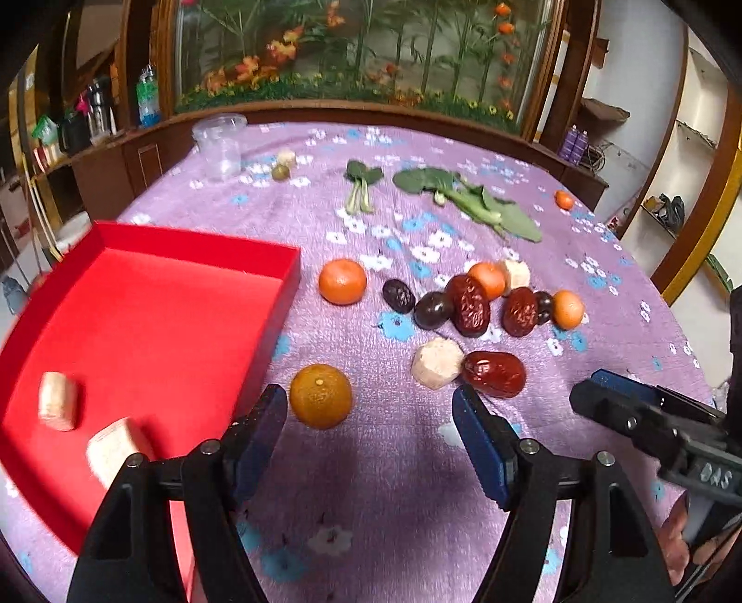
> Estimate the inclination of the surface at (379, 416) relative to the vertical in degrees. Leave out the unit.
90
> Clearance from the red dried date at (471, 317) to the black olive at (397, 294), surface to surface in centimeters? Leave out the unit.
2.6
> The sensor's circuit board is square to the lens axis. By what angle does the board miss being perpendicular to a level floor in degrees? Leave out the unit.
47
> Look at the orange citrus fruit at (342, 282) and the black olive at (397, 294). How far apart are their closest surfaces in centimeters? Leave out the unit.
1.5
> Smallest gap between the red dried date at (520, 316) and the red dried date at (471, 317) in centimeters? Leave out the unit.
2.1
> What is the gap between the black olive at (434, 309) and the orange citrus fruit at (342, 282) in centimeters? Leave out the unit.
3.8
